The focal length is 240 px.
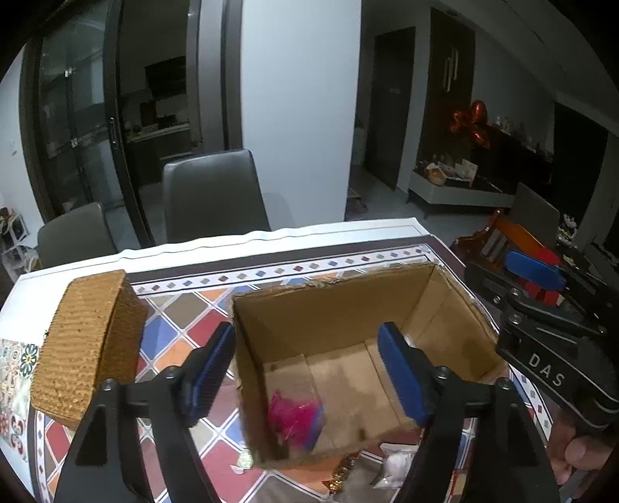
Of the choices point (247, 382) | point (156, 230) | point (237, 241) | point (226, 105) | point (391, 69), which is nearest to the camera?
point (247, 382)

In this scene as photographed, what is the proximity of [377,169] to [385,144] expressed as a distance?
40.2cm

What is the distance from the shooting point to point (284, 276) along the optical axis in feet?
1.465

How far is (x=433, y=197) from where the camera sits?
1.995 meters

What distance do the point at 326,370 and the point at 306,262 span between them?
23.6 cm

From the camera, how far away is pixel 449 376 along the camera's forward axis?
71mm

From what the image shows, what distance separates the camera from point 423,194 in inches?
83.35

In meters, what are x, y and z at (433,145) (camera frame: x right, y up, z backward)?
(1.337, 1.234, -2.020)

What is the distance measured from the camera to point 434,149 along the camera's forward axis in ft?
6.728

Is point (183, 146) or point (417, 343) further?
point (183, 146)

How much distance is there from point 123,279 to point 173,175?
0.634 metres

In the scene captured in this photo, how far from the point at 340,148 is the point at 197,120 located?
86.3cm

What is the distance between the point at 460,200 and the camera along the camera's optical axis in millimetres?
2071

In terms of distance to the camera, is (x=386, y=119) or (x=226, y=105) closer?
(x=226, y=105)

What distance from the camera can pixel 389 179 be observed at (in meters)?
2.786

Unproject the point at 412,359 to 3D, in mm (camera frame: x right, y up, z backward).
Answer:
(43, -39, -85)

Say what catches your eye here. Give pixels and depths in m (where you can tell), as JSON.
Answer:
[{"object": "patterned tablecloth", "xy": [185, 309], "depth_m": 0.372}, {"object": "table", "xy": [271, 267], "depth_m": 0.468}, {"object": "pink-and-blue wrapped snack", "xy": [298, 420], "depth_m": 0.235}, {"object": "white packet", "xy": [394, 464]}, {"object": "woven basket", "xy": [85, 344]}, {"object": "cardboard box", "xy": [340, 305], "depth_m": 0.250}]

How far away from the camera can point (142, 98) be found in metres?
2.137
